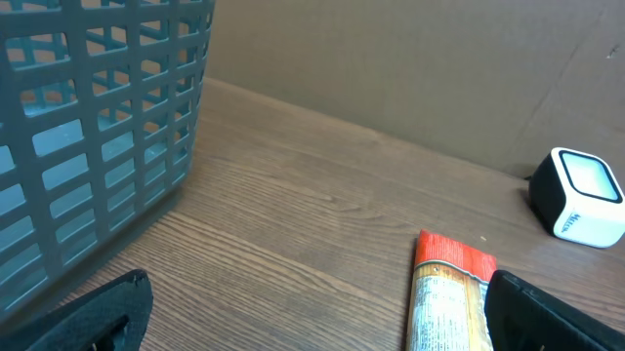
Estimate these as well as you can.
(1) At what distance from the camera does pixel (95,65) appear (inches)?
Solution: 6.6 in
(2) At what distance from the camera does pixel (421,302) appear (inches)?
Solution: 10.8 in
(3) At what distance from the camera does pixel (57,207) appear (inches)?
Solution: 7.6 in
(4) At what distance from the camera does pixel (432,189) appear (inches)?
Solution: 18.9 in
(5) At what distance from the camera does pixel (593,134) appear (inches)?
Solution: 20.2 in
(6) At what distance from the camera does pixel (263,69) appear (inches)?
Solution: 25.9 in
